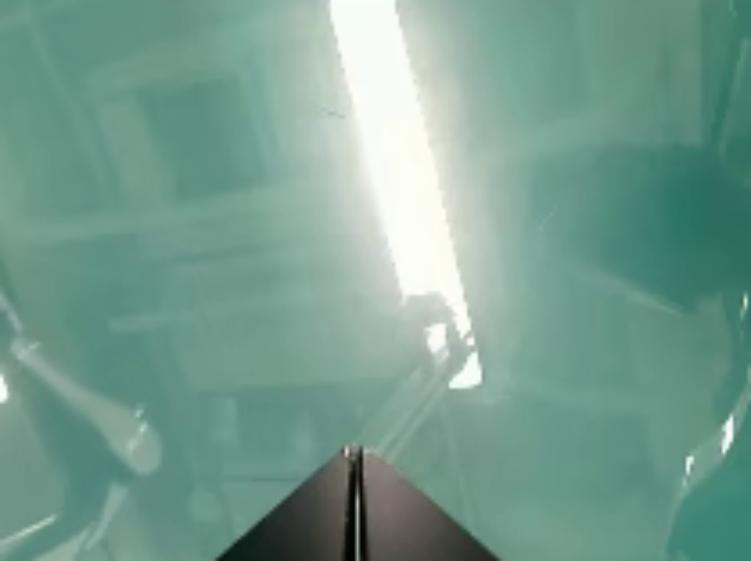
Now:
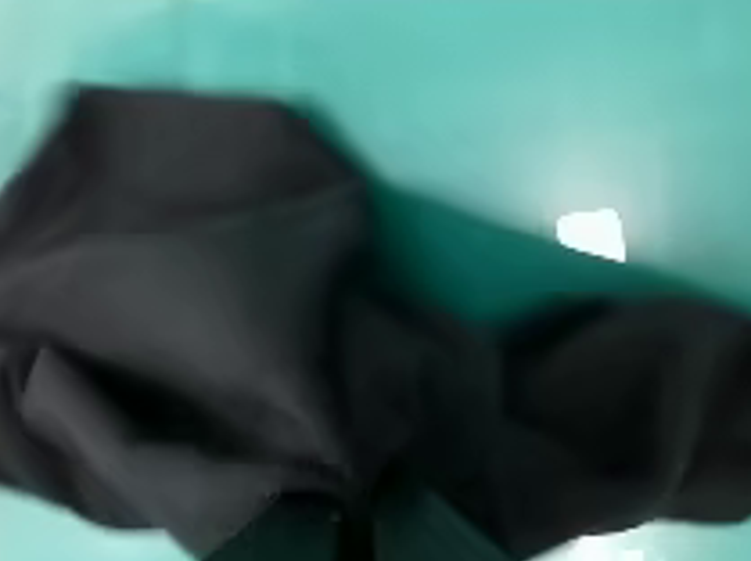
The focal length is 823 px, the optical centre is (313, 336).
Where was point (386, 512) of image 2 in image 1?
on the gripper
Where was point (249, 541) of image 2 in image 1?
on the gripper
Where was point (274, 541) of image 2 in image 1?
on the gripper
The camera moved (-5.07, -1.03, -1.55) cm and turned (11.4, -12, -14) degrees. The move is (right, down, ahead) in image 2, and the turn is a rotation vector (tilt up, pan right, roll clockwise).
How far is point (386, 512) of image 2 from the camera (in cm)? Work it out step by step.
Same point in image 1: it moves with the camera, so can't triangulate
Estimated depth ≈ 13.3 cm
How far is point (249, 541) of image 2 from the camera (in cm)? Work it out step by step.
Same point in image 1: it moves with the camera, so can't triangulate
Estimated depth ≈ 12.1 cm
